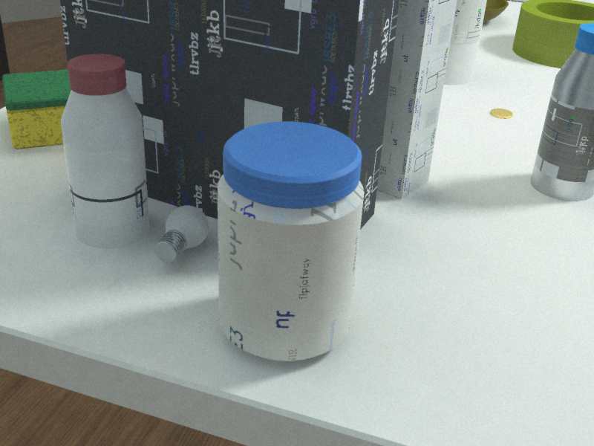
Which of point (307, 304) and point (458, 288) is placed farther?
point (458, 288)

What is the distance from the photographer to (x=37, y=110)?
516mm

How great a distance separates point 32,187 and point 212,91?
15.5cm

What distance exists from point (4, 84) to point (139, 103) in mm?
160

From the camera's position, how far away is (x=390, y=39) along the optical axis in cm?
40.1

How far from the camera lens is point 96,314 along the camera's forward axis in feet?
1.203

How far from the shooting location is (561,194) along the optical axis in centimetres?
49.6

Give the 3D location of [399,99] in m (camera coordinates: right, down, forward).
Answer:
(0.066, -0.079, 0.458)

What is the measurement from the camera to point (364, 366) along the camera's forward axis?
0.342 metres

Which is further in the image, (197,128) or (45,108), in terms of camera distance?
(45,108)

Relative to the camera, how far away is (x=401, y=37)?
439mm

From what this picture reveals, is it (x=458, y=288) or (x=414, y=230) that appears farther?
(x=414, y=230)

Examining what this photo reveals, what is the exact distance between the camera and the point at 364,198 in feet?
1.444

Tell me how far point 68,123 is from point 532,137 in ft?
1.246

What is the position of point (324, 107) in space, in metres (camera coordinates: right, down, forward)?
(0.015, -0.062, 0.380)

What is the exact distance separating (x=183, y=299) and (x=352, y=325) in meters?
0.091

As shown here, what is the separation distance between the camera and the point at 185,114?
427 mm

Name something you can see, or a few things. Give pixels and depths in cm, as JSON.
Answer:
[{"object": "jar", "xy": [288, 238], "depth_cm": 30.0}, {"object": "bulb", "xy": [182, 233], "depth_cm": 40.3}]
